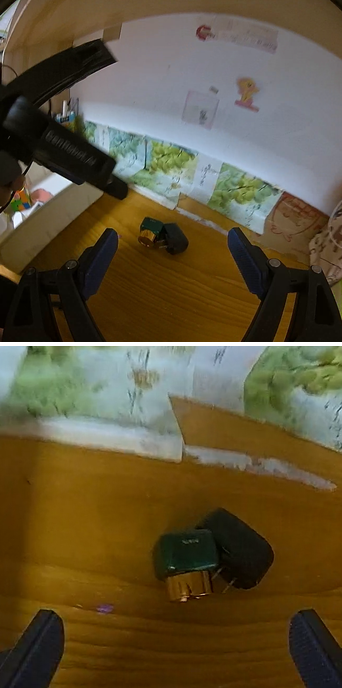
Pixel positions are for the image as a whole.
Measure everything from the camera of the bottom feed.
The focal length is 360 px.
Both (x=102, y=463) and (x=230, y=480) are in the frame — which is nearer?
(x=102, y=463)

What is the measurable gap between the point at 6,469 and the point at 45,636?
189 millimetres

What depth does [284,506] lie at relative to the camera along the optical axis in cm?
30.3

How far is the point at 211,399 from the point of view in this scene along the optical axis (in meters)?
0.319

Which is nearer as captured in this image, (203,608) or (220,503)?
(203,608)

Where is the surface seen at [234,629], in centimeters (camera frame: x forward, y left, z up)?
(25.6, -4.7, -8.3)

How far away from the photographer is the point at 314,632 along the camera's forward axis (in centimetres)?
9.8

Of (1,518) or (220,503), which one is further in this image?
(220,503)

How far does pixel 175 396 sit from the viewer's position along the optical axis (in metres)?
0.310

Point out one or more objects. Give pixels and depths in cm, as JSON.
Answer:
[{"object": "black charger plug", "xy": [240, 548], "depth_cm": 25.1}, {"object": "gold cap", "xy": [190, 587], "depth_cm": 22.7}]

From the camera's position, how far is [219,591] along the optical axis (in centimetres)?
26.3

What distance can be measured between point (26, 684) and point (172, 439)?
9.49 inches

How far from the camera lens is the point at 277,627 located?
0.265 meters

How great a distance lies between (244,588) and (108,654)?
0.110 meters

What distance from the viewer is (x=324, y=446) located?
0.340m

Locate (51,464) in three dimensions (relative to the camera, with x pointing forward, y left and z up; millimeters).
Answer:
(261, 91, 40)

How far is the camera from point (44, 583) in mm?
232
